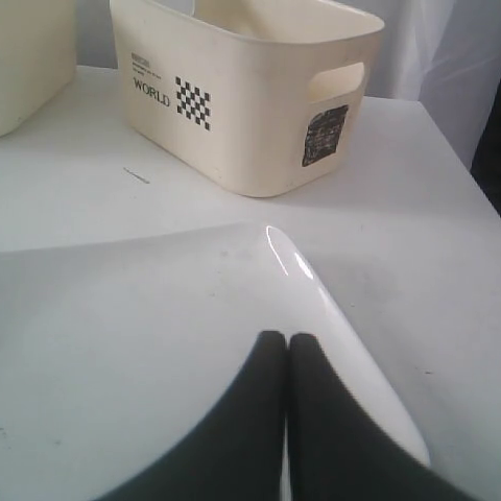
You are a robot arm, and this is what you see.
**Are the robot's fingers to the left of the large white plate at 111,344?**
nope

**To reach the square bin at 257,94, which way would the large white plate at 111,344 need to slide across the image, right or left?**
right

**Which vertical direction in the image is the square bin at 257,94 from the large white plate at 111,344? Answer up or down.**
up

